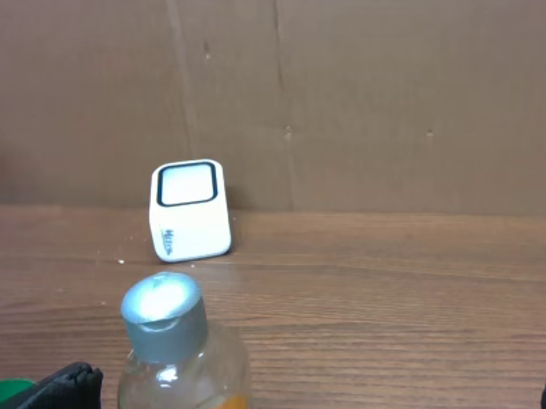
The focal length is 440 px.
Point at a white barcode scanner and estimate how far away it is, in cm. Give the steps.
Pixel: (190, 227)
Edge pixels: (150, 215), (226, 204)
Apparent span = sqrt((226 - 150)**2 + (215 - 204)**2) = 77 px
True span ~ 8.8 cm
Distance = focal length * true span / apparent span = 440 * 8.8 / 77 = 50.3 cm
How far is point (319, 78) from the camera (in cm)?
57.0
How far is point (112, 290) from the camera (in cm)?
47.8
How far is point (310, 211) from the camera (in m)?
0.648
